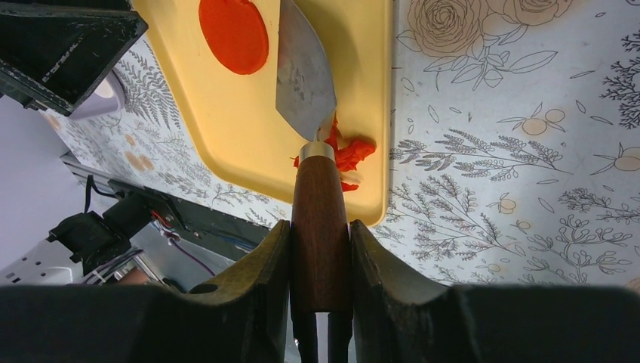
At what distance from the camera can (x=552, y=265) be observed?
0.757ft

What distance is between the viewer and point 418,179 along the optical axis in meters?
0.24

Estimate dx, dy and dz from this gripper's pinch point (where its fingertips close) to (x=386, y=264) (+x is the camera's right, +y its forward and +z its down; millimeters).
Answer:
(18, -59, 4)

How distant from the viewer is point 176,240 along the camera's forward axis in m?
0.65

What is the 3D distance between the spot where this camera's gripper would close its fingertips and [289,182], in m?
0.18

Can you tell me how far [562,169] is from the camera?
186 millimetres

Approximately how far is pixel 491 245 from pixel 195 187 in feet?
1.22

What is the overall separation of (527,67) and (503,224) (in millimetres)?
113

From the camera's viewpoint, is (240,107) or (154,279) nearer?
(240,107)

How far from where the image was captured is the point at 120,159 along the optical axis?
0.54 metres

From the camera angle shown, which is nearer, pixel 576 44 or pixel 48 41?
pixel 576 44

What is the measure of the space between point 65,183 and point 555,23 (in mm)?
935

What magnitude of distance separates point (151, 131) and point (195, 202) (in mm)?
122

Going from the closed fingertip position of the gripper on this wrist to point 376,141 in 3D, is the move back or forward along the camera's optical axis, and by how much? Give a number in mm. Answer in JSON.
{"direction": "forward", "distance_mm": 89}

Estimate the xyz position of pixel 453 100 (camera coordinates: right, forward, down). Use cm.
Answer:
(7.8, 19.4, -5.0)

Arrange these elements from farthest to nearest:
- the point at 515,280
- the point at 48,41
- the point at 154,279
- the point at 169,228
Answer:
the point at 154,279 > the point at 169,228 > the point at 515,280 > the point at 48,41

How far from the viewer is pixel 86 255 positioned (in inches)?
19.07

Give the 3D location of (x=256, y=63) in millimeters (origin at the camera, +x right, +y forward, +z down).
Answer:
(-51, 247, -93)

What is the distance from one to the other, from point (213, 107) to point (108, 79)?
6.18 inches

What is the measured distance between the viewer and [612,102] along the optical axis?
155 mm

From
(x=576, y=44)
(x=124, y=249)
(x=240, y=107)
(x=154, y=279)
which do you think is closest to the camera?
(x=576, y=44)

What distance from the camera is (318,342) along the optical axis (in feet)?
0.34

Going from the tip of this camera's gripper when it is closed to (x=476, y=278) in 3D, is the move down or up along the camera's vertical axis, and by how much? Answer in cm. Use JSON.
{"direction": "down", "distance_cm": 6.2}

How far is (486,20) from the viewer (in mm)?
160

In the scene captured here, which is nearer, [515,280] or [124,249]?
[515,280]

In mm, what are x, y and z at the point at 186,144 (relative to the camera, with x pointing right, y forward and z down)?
(-164, 392, -50)

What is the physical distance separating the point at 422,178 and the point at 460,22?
0.360 ft
